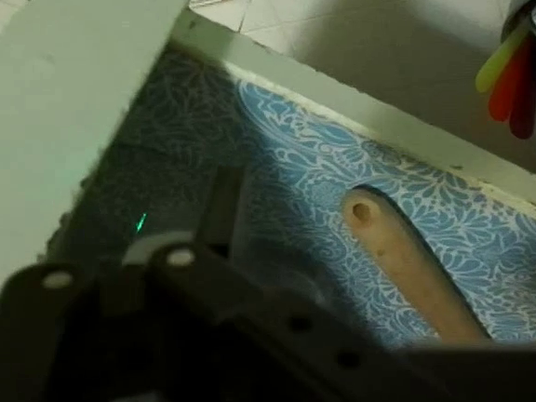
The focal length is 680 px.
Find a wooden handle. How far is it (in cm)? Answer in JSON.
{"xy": [386, 234], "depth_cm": 30.7}
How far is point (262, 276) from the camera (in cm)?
34.0
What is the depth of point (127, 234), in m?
0.37
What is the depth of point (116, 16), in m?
0.23
